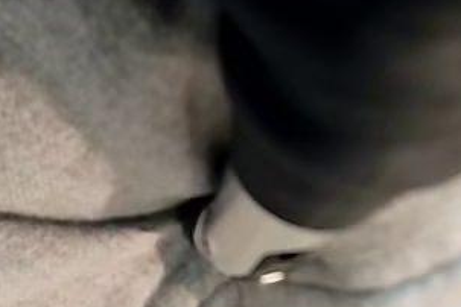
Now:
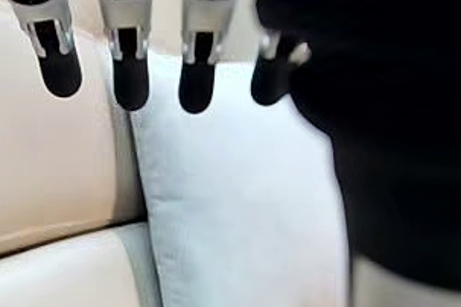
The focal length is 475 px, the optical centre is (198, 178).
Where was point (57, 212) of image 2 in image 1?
out of view
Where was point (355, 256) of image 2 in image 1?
on the gripper
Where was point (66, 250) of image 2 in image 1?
out of view
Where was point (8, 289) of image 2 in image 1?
out of view
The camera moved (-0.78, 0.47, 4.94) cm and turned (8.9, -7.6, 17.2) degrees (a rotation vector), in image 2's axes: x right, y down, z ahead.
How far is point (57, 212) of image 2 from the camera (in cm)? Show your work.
In image 1: out of view, so can't triangulate
Estimated depth ≈ 41.3 cm
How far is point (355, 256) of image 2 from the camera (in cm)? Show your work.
In image 1: it moves with the camera, so can't triangulate
Estimated depth ≈ 7.4 cm
